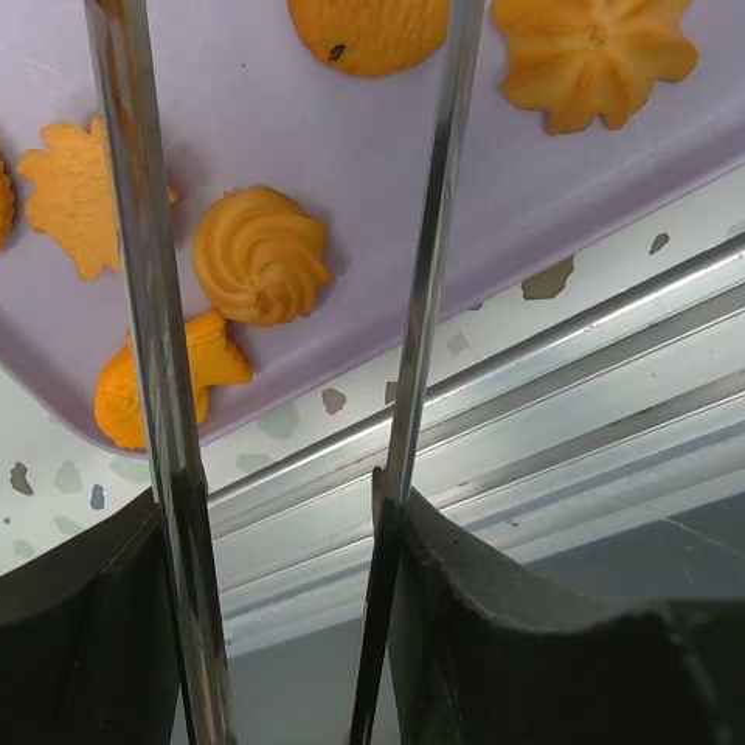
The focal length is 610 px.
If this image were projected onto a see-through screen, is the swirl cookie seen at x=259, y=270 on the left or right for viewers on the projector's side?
Left
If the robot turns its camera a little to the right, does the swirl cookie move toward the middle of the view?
No
